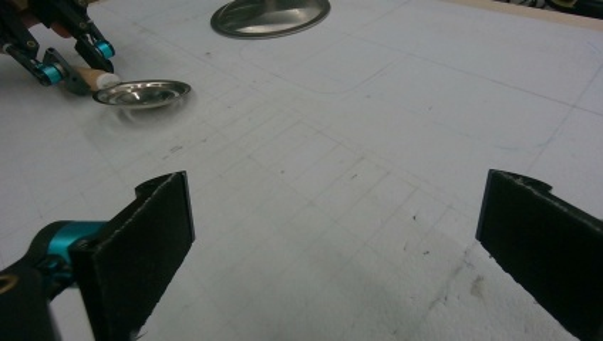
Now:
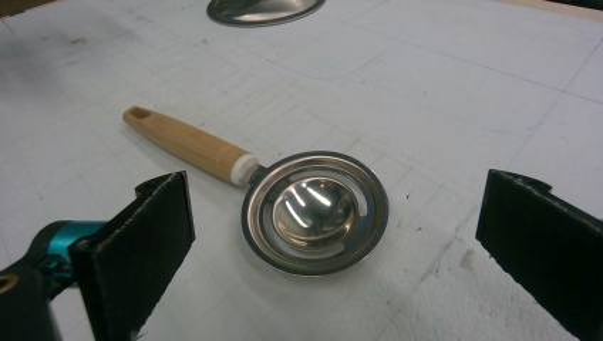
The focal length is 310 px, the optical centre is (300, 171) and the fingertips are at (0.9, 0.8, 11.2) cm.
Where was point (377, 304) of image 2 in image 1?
[384, 334]
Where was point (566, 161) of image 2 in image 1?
[578, 179]
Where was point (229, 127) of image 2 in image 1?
[232, 143]
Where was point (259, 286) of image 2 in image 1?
[260, 313]
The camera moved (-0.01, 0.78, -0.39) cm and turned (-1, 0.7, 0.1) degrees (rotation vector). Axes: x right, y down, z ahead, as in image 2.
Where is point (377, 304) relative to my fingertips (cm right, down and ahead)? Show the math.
Match in image 1: (384, 334)
Lens distortion: small
Without the rotation = (384, 334) rotated by (1, -0.7, -0.1) degrees = (379, 327)
Parallax in y = 327 - 304 = 23 px
Pixels from centre = 327 - 171 = 156 px
Depth = (focal length × move down - pixels from centre × move ahead) / parallax = (310 × 0.78 - 156 × (-0.39)) / 23 = (241.8 - (-60.84)) / 23 = 302.64 / 23 = 13.2 cm
Right of the camera = (x - centre x) × depth / focal length = (377 - 300) × 13.2 / 310 = 3.3 cm
Down from the camera = (y - centre y) × depth / focal length = (304 - 171) × 13.2 / 310 = 5.7 cm
Offset = (right, down, depth) - fingertips = (3.3, 5.7, 13.2) - (0.9, 0.8, 11.2) = (2.4, 4.9, 2.0) cm
Between the fingers? no
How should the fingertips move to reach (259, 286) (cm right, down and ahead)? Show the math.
Match in image 1: (260, 313)
Lens distortion: small
Without the rotation = (260, 313) rotated by (1, -0.7, -0.1) degrees = (257, 307)
Parallax in y = 307 - 286 = 21 px
Pixels from centre = 307 - 171 = 136 px
Depth = (focal length × move down - pixels from centre × move ahead) / parallax = (310 × 0.78 - 136 × (-0.39)) / 21 = (241.8 - (-53.04)) / 21 = 294.84 / 21 = 14.0 cm
Right of the camera = (x - centre x) × depth / focal length = (259 - 300) × 14.0 / 310 = -1.9 cm
Down from the camera = (y - centre y) × depth / focal length = (286 - 171) × 14.0 / 310 = 5.2 cm
Offset = (right, down, depth) - fingertips = (-1.9, 5.2, 14.0) - (0.9, 0.8, 11.2) = (-2.8, 4.4, 2.8) cm
Between the fingers? no
